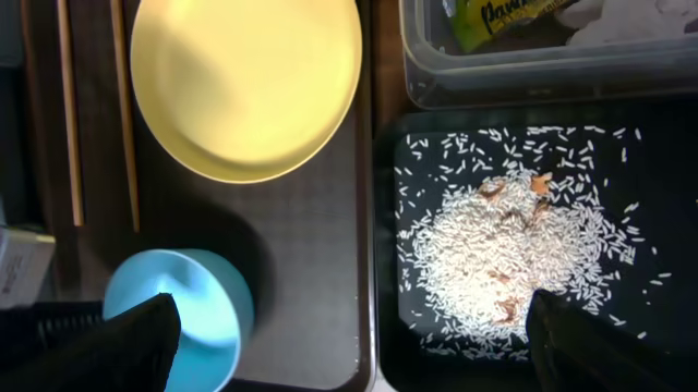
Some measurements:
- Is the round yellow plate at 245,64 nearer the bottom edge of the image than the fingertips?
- No.
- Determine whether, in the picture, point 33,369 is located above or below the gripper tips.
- In the picture, point 33,369 is below the gripper tips.
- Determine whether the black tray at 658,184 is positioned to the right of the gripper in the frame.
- Yes
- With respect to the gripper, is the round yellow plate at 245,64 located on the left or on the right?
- Pretty sure it's left.
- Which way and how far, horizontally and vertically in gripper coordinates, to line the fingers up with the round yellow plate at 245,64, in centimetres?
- It's 8.0 cm left and 4.9 cm up.
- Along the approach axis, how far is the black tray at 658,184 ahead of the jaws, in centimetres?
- It's 13.4 cm.
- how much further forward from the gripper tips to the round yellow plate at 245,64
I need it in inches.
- Roughly 8.7 in.
